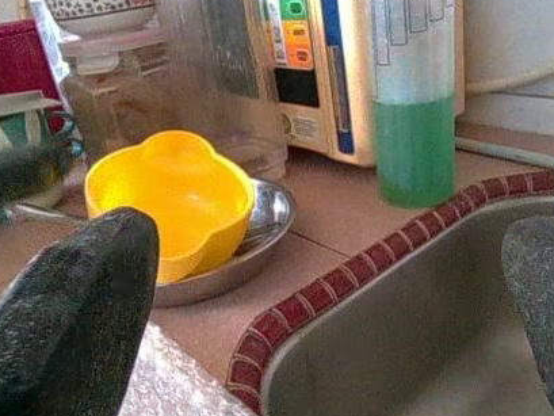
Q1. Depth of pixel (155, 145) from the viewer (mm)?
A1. About 388 millimeters.

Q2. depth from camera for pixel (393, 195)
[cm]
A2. About 40.6 centimeters.

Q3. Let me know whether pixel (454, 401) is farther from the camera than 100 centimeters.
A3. No.

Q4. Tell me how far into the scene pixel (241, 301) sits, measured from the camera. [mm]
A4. About 327 millimeters.

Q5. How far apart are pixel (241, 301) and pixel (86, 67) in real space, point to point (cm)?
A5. About 26.3 centimeters.

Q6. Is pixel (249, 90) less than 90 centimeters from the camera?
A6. Yes.

